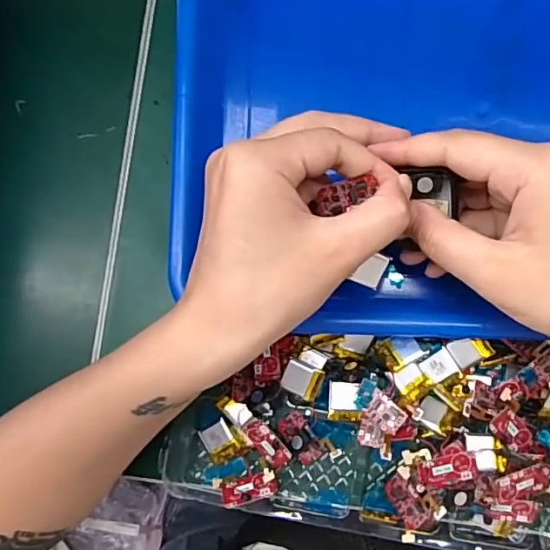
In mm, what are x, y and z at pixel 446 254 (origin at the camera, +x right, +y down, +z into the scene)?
(74, -8, 216)

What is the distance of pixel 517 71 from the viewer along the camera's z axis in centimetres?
28.5

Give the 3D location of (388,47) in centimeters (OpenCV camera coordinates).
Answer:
(6.8, -13.1, 30.8)

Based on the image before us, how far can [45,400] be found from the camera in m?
0.25

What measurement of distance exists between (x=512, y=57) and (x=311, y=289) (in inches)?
7.43

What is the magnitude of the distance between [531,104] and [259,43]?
15.5 centimetres

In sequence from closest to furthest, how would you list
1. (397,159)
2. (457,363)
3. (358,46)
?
1. (397,159)
2. (457,363)
3. (358,46)

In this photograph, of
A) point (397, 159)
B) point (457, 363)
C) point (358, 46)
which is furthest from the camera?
point (358, 46)

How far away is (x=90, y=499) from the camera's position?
11.00 inches

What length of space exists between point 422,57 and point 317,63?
0.199 feet

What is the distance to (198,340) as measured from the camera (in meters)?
0.21

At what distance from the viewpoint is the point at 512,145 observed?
198mm

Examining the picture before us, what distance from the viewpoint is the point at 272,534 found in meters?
0.42

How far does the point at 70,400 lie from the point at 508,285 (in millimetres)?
198

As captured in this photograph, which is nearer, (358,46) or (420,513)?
(420,513)

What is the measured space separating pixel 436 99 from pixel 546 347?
149 mm

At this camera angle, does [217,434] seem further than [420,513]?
Yes

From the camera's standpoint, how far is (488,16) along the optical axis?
0.29 metres

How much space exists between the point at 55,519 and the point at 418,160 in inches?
9.77

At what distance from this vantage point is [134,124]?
0.34 meters

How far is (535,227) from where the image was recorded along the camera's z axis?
7.76 inches

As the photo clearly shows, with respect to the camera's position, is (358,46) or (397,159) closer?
(397,159)

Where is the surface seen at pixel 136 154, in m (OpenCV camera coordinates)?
(-0.083, -0.073, 0.344)
